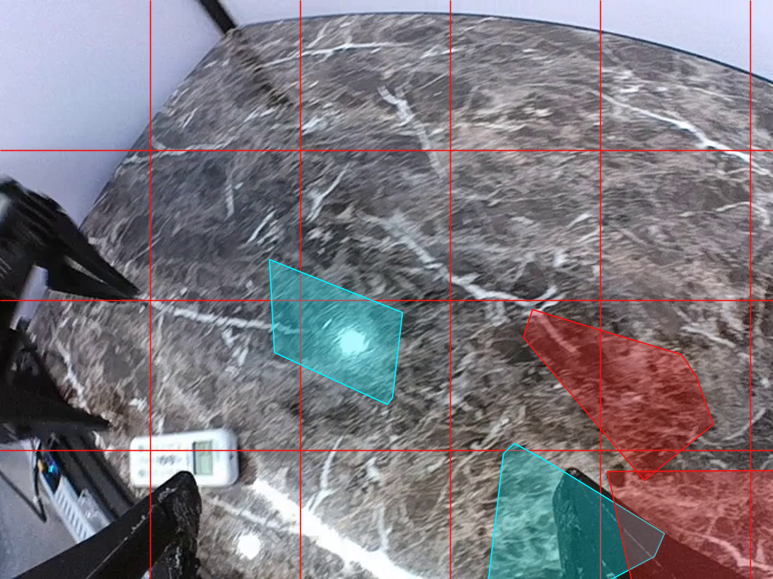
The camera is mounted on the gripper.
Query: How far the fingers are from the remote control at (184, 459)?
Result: 30cm
